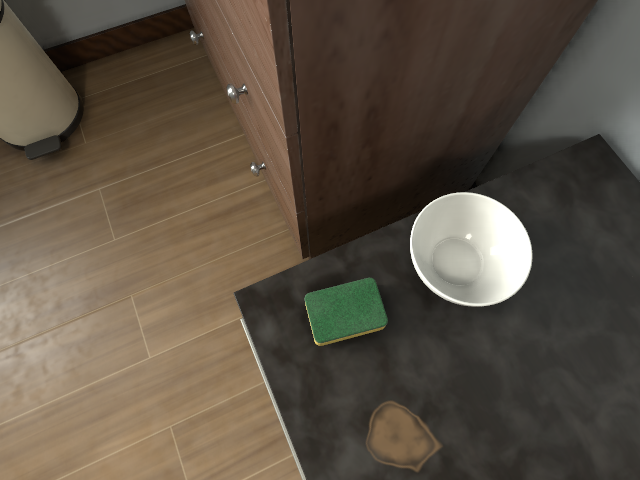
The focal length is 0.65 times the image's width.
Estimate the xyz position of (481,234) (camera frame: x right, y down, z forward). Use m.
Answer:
(0.221, -0.008, 0.577)

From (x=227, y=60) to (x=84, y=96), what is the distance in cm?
71.7

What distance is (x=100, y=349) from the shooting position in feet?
3.293

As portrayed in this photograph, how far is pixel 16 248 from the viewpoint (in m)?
1.099

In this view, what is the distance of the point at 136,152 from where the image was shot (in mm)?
1204

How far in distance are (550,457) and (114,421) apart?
0.874m

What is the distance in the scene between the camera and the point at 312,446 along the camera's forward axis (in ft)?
1.646

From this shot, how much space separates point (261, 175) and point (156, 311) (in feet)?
1.479

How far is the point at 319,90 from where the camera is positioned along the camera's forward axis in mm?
491

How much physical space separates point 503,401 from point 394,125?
40.6 cm

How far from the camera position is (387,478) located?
0.489m

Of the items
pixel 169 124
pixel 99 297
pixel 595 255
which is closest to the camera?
pixel 595 255

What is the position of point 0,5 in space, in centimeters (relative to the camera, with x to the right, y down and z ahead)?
(-70.8, -52.0, 93.3)

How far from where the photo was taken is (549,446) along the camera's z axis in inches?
19.69

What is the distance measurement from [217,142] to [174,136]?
12.9 centimetres

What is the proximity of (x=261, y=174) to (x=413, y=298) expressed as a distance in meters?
0.723

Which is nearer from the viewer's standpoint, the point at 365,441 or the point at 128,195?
the point at 365,441

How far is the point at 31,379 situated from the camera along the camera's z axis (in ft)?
3.215

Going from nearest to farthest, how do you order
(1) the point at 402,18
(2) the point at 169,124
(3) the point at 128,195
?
1. (1) the point at 402,18
2. (3) the point at 128,195
3. (2) the point at 169,124

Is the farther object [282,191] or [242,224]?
[242,224]

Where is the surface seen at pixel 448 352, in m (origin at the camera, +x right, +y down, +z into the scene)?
(0.165, 0.144, 0.540)

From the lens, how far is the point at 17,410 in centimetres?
95.6

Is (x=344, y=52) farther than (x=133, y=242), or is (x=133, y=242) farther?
(x=133, y=242)
